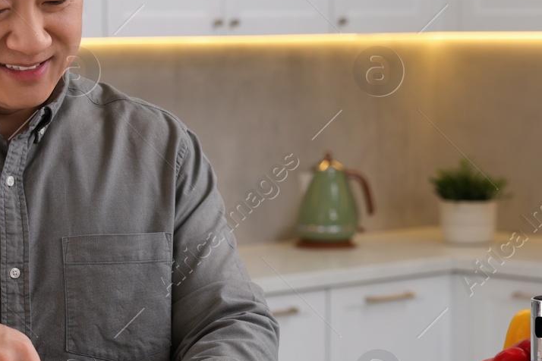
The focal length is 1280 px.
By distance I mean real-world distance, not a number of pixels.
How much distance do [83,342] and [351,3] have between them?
7.61 ft

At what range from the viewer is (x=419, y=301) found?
373cm

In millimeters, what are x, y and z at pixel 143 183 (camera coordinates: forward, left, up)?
(1749, 175, -5)

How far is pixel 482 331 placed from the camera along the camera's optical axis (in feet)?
12.3

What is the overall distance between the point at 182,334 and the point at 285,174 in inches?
94.6

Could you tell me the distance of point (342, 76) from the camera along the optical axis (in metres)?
4.24

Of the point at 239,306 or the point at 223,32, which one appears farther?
the point at 223,32

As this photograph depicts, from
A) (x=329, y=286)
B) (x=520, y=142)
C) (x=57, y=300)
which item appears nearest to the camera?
(x=57, y=300)

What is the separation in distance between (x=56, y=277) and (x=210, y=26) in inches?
75.5

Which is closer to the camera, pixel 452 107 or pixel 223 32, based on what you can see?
pixel 223 32

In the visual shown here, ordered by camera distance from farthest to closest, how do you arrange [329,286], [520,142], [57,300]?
1. [520,142]
2. [329,286]
3. [57,300]

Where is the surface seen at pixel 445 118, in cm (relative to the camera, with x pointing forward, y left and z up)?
(450, -61, 22)

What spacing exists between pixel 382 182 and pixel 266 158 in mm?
517

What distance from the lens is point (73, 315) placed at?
1.67 meters

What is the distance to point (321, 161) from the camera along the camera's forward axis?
4.09 m

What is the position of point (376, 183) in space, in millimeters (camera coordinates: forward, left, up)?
(4380, -360, -12)

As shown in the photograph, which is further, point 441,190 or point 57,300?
point 441,190

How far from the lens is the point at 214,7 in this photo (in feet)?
11.5

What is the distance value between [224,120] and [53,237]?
2.31 meters

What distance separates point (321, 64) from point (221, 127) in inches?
17.6

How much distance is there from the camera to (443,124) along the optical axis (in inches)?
177

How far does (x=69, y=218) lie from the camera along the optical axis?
1686 mm

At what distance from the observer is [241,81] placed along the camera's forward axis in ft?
13.1
